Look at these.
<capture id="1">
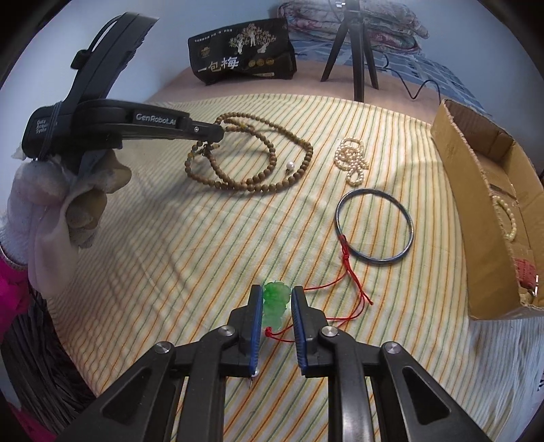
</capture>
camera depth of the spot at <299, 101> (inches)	10.5
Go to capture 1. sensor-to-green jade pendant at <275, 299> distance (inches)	4.7
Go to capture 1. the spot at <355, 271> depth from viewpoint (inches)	5.5
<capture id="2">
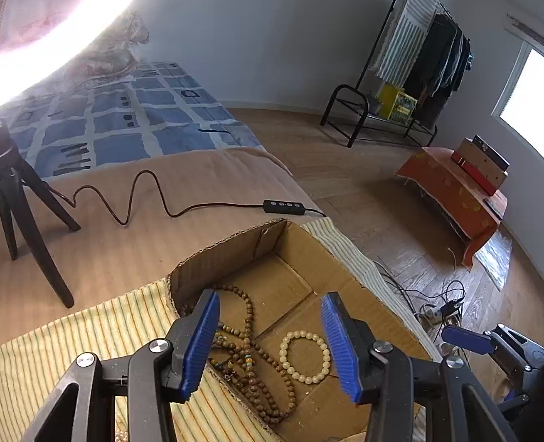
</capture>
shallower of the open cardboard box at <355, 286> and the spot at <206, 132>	open cardboard box at <355, 286>
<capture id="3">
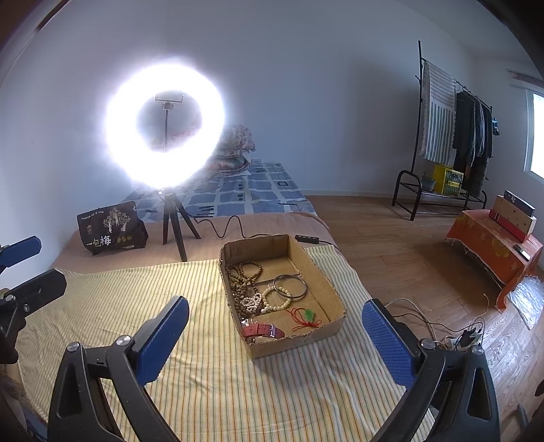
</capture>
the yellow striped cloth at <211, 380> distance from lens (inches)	9.8
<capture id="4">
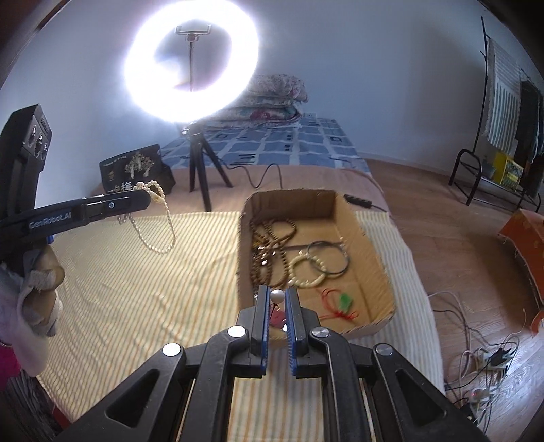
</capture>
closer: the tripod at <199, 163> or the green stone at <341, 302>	green stone
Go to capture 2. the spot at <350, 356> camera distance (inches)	2.9
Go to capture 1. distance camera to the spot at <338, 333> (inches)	2.9
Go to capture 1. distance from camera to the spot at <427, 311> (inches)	4.6
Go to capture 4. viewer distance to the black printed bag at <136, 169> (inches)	18.2
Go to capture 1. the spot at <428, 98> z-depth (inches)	11.0
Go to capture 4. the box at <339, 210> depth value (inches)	14.2
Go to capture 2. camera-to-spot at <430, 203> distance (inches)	53.2
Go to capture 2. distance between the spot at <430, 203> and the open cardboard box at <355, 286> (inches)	55.4
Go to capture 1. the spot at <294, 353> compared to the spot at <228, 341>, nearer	spot at <228, 341>
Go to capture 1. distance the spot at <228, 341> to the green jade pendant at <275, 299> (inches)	2.2
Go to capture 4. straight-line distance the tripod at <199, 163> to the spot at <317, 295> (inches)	13.9
